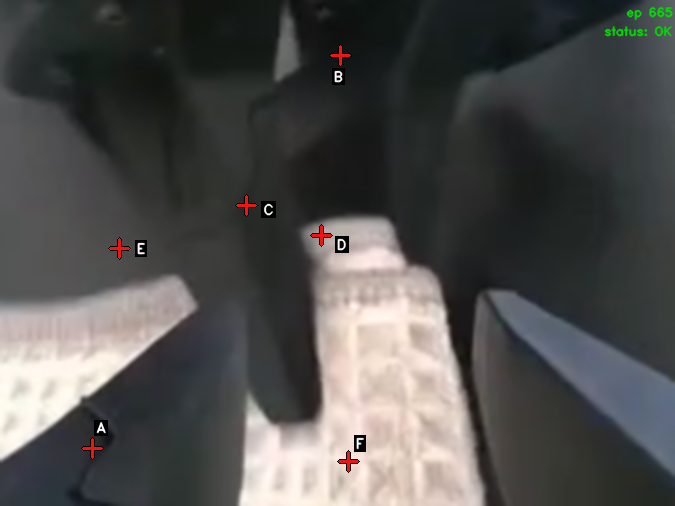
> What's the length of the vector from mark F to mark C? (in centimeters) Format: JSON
{"estimate_cm": 4.8}
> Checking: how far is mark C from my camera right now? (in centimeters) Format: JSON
{"estimate_cm": 14.0}
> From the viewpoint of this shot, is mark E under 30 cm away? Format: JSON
{"estimate": true}
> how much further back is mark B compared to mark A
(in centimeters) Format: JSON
{"estimate_cm": 10.0}
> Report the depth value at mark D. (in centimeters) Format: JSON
{"estimate_cm": 15.8}
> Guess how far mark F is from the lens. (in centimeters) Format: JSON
{"estimate_cm": 15.4}
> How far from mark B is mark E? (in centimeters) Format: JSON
{"estimate_cm": 8.3}
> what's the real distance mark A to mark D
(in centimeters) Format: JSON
{"estimate_cm": 9.5}
